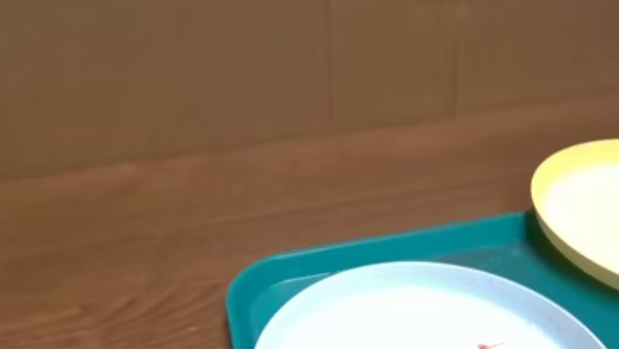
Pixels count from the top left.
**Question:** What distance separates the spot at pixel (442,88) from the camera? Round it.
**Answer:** About 66 cm.

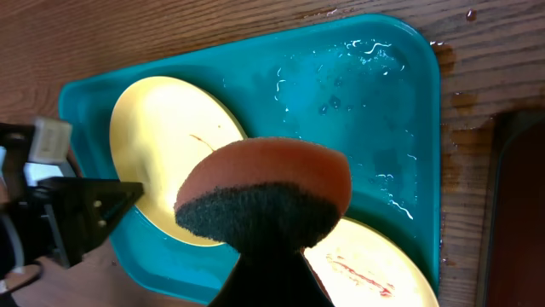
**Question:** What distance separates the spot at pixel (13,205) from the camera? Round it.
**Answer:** About 23 cm.

